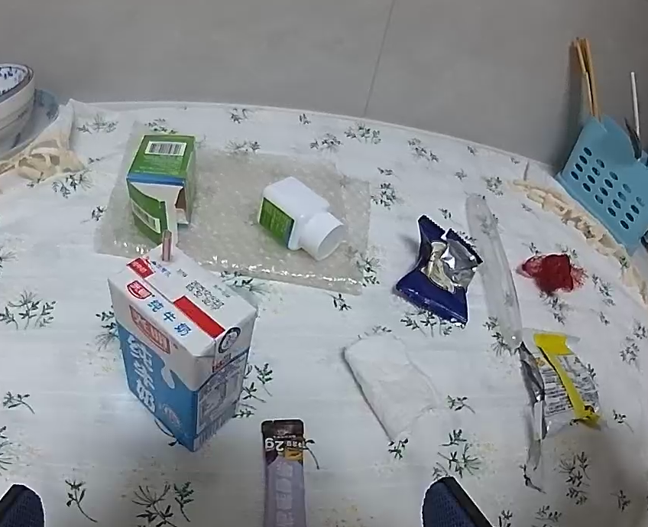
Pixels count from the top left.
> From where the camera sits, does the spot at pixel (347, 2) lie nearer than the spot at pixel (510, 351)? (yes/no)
no
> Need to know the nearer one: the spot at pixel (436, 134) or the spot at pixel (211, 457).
spot at pixel (211, 457)
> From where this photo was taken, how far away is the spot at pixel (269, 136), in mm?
534
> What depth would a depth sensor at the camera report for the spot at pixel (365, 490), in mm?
272
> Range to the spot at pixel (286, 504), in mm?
249
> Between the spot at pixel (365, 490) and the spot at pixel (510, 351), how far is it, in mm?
194
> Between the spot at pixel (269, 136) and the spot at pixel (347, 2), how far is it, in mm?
194
